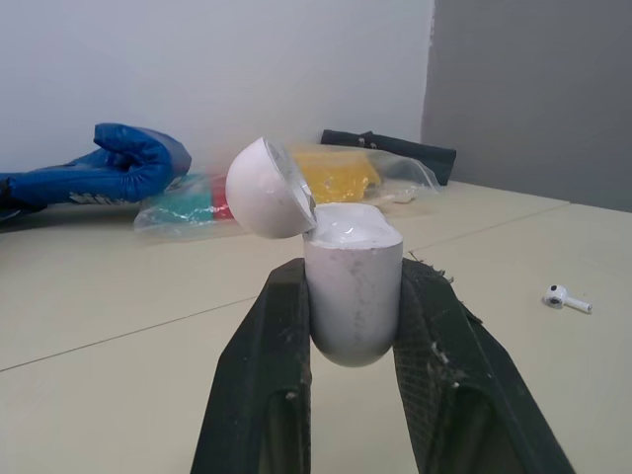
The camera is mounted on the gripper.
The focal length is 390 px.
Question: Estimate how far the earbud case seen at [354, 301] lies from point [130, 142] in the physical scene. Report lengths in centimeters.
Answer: approximately 47.4 cm

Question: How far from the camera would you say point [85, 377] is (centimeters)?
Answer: approximately 18.9 cm

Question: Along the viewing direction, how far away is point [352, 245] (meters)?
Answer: approximately 0.073 m

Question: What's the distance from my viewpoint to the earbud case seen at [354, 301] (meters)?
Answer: approximately 0.075 m

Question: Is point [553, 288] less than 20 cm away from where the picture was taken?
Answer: no

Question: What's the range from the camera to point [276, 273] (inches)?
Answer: approximately 3.2 in

